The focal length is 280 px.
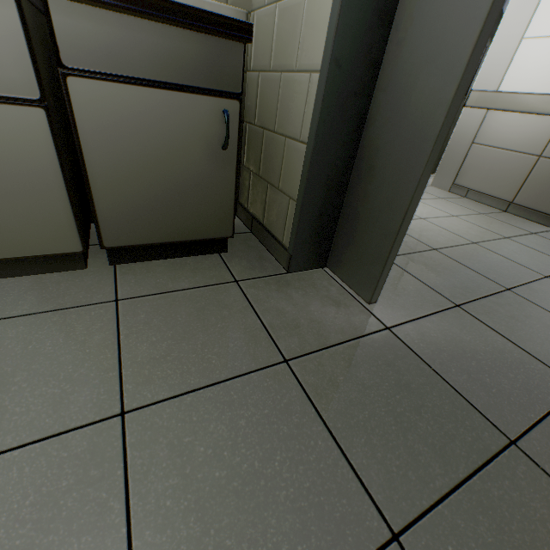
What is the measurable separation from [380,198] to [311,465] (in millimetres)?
984

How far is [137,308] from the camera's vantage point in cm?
107

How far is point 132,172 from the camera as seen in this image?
42.6 inches

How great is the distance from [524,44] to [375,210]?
3.48 metres

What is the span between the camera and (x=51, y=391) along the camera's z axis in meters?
0.76

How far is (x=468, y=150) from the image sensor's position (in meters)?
3.46

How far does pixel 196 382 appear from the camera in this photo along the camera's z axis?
0.84 metres

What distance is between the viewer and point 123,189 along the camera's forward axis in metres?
1.10

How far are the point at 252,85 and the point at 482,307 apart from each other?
5.62ft

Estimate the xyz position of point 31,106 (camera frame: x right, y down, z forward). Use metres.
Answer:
(-0.76, -0.53, 0.86)

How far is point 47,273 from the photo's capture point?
117 centimetres

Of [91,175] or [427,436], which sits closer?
[427,436]

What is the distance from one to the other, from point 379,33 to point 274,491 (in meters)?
1.46

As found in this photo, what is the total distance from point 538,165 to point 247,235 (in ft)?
10.9

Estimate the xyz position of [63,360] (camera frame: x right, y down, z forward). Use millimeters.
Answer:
(-647, 261, 840)

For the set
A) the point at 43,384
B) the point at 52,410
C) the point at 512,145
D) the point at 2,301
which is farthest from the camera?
the point at 512,145

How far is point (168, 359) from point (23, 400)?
0.36 meters

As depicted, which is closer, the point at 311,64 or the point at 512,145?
the point at 311,64

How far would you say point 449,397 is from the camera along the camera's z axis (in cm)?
92

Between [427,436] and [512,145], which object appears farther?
[512,145]

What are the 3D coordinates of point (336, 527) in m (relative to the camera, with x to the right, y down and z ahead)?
(0.13, 0.55, 0.59)

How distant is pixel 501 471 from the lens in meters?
0.74

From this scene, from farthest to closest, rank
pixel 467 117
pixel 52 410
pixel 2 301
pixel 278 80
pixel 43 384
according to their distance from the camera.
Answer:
pixel 467 117
pixel 278 80
pixel 2 301
pixel 43 384
pixel 52 410
